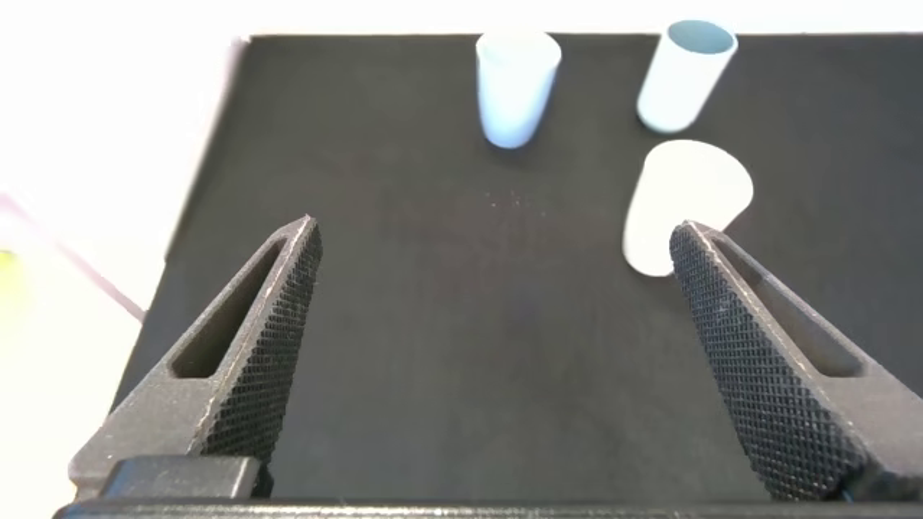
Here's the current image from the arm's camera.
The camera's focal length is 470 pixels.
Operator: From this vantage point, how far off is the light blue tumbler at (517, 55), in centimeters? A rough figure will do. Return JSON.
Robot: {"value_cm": 47}
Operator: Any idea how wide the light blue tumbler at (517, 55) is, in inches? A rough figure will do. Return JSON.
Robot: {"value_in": 3}
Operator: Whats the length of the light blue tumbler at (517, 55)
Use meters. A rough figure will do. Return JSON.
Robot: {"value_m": 0.11}
